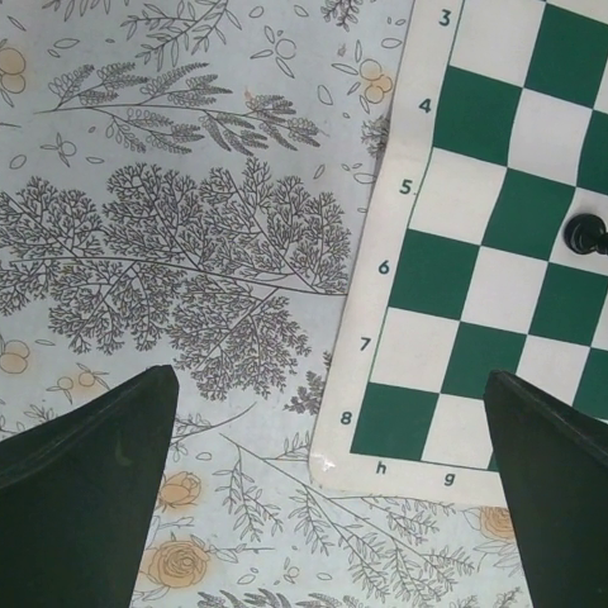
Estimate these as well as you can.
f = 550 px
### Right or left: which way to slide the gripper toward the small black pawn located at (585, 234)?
Right.

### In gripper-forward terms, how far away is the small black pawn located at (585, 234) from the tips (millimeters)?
110 mm.

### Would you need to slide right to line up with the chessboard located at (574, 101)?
Yes.

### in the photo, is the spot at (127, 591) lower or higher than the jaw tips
Lower.

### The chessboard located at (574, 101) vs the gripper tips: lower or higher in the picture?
Higher.

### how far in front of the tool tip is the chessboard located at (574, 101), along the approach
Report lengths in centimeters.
15.3 cm.

